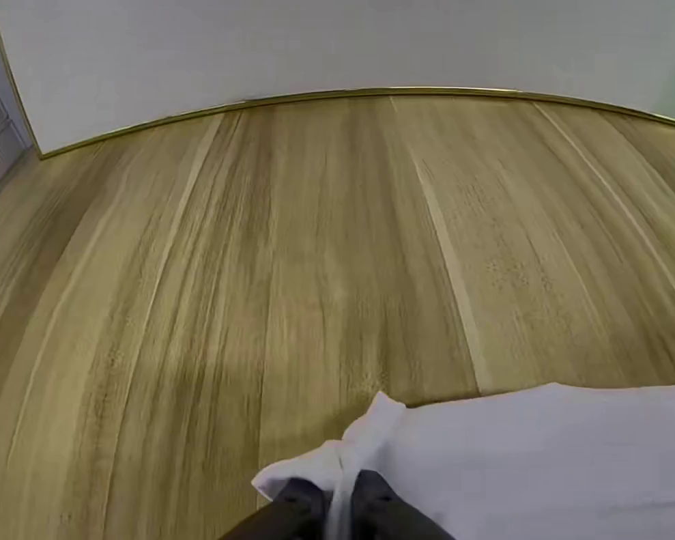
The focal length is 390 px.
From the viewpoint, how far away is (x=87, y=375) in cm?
15.1

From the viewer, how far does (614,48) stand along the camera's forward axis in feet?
0.91

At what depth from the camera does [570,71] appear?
29.8cm

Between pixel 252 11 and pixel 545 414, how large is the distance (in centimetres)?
33.1

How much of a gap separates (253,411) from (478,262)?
12.5 centimetres

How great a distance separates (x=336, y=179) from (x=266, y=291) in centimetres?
9.3

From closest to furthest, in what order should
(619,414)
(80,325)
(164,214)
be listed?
(619,414) < (80,325) < (164,214)

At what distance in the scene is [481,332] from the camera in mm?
155

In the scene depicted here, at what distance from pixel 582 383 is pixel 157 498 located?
6.81 inches

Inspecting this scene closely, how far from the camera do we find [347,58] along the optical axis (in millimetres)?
299

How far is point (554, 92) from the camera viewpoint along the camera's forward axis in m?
0.31

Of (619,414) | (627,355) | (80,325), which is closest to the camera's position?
(619,414)

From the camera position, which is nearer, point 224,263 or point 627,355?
point 627,355

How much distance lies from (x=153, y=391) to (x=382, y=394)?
9.4 cm

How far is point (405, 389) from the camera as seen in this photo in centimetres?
14.0

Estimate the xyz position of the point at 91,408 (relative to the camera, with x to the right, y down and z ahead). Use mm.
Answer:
(-107, 57, 139)

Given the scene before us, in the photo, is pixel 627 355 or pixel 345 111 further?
pixel 345 111

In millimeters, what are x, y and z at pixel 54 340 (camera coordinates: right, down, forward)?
(-148, 33, 165)

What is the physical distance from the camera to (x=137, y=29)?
262 mm

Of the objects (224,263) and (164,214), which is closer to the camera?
(224,263)

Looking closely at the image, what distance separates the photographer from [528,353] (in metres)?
0.15

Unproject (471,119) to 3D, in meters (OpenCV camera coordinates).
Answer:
(0.106, -0.123, 0.287)

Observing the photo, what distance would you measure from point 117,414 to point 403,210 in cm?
17.4
